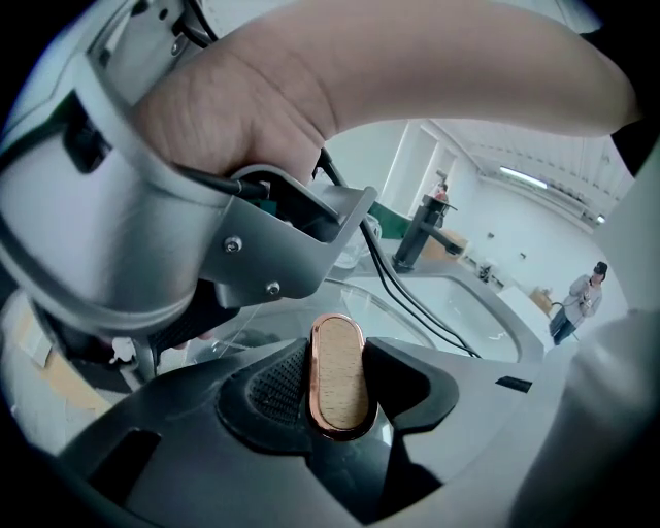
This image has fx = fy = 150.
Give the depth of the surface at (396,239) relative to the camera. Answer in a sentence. The camera is 10.5 feet from the surface at (396,239).
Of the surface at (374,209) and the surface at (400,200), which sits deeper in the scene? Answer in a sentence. That would be the surface at (400,200).
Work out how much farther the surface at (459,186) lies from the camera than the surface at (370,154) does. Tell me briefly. 2.8 feet.
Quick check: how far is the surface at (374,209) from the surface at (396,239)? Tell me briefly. Around 2.9 feet, point to point.
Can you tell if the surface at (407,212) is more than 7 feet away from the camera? Yes
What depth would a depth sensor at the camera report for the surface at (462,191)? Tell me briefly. Around 11.8 feet.
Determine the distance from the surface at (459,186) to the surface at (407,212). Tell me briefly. Best guess: 6.4 feet.
